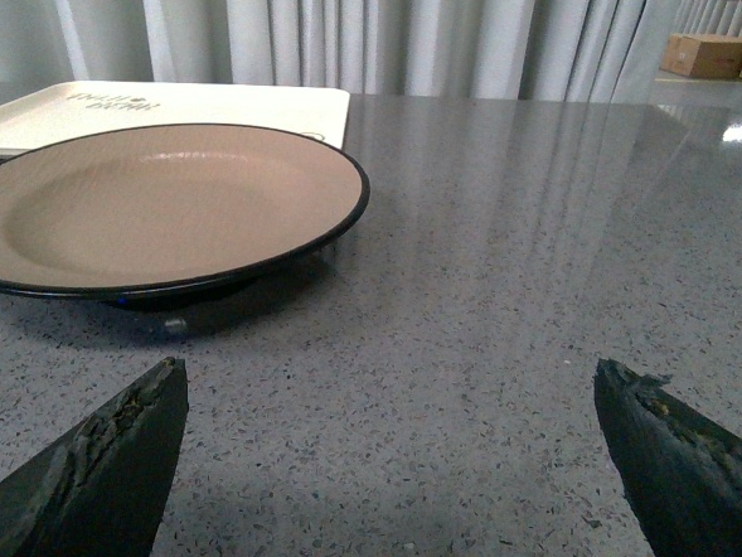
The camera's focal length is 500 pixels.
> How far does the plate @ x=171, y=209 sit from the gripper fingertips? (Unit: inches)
9.6 in.
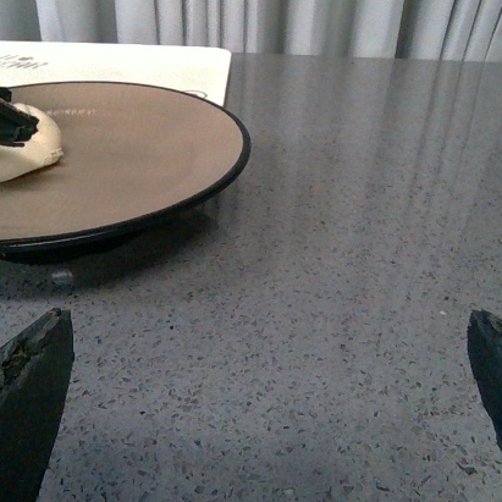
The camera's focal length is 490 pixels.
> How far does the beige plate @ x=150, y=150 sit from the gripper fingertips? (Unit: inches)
9.4 in.
